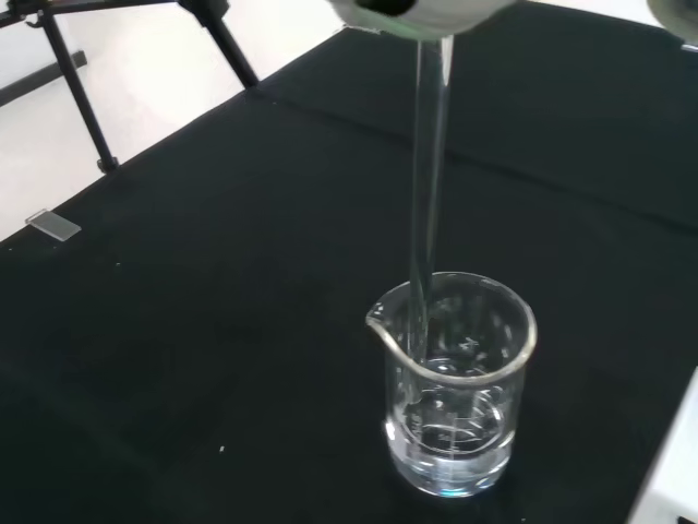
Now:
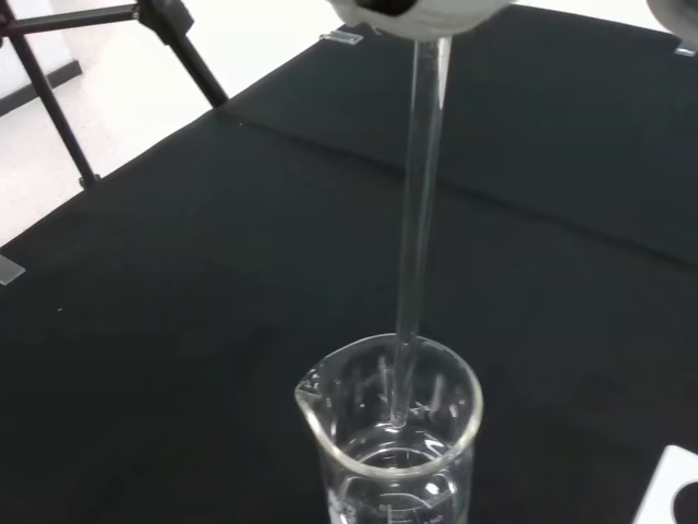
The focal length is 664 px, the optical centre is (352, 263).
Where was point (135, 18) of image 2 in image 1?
[176, 1]
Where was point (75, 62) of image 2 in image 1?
[81, 52]
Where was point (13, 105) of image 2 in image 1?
[17, 92]
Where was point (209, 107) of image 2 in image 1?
[242, 88]
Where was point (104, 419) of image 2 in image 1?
[167, 359]
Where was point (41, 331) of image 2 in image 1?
[101, 283]
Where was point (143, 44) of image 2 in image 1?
[146, 36]
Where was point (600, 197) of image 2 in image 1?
[615, 175]
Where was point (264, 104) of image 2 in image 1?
[295, 86]
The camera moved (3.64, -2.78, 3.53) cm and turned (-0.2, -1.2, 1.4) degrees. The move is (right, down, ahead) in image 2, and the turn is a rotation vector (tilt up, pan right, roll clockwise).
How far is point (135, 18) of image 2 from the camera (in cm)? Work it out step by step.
In image 1: (176, 1)
Lens distortion: small
Corrected for the turn = (176, 1) rotated by (0.2, 1.2, -1.4) degrees = (184, 4)
Parallax in x = 184 - 135 = 49 px
Pixels from centre = 184 - 352 = -168 px
Depth = (focal length * move right - pixels from centre * move ahead) / parallax = (664 * 3.64 - (-168) * 3.53) / 49 = (2416.96 - (-593.04)) / 49 = 3010 / 49 = 61.4 cm
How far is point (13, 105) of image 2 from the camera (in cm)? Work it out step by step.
In image 1: (17, 92)
Lens distortion: small
Corrected for the turn = (17, 92) rotated by (0.2, 1.2, -1.4) degrees = (30, 99)
Parallax in x = 30 - 13 = 17 px
Pixels from centre = 30 - 352 = -322 px
Depth = (focal length * move right - pixels from centre * move ahead) / parallax = (664 * 3.64 - (-322) * 3.53) / 17 = (2416.96 - (-1136.66)) / 17 = 3553.62 / 17 = 209.0 cm
